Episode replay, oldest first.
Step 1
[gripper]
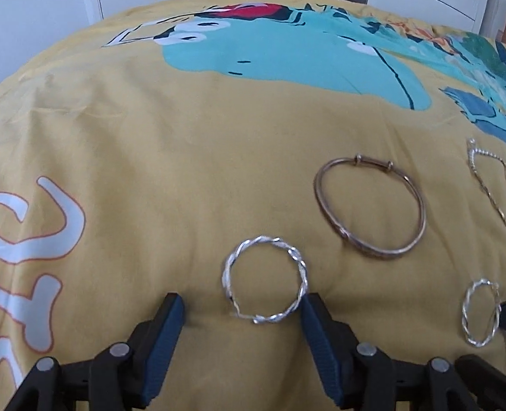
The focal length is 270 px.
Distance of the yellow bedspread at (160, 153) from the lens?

15.1cm

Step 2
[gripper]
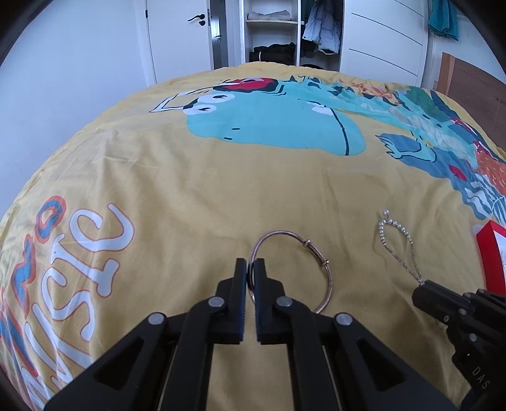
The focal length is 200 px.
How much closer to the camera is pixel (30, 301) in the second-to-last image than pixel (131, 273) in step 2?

4.9cm

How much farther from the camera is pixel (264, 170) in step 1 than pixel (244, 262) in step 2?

3.2cm

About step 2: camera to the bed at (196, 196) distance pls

19.2cm

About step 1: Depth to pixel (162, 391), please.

7.5cm

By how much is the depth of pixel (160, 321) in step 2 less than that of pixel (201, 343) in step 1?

2.6cm

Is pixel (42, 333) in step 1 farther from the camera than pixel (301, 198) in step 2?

nope

